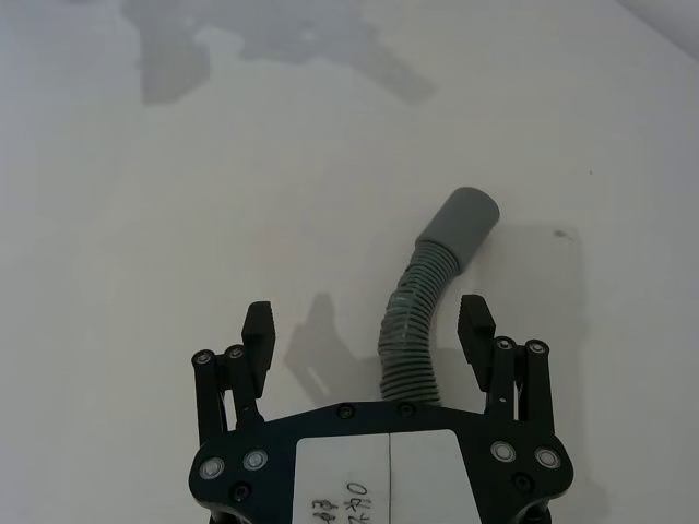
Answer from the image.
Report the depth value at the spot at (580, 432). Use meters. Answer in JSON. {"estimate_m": 0.182}
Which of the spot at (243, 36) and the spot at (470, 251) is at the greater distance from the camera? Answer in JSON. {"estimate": "spot at (243, 36)"}
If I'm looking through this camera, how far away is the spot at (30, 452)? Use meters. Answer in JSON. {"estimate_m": 0.220}
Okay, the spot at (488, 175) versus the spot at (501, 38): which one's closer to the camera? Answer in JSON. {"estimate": "spot at (488, 175)"}
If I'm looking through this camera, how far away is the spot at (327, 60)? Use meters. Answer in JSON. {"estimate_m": 0.315}
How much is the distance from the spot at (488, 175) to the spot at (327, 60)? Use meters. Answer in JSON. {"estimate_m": 0.154}
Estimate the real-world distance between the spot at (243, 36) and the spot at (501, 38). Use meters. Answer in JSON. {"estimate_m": 0.200}
